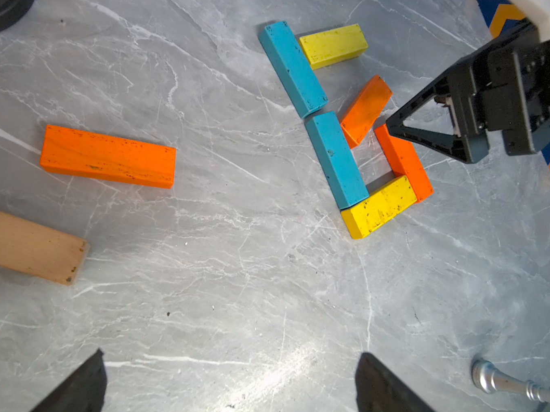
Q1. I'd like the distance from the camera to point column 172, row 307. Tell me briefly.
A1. Roughly 19.6 centimetres.

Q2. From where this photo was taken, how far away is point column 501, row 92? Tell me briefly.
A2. I'd estimate 19.6 centimetres.

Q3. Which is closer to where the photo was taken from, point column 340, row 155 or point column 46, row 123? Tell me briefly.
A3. Point column 46, row 123 is closer.

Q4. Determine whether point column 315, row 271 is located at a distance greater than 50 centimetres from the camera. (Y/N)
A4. N

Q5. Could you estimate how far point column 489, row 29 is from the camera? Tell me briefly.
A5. About 50.7 centimetres from the camera.

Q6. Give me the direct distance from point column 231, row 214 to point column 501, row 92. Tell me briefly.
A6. It comes to 19.5 centimetres.

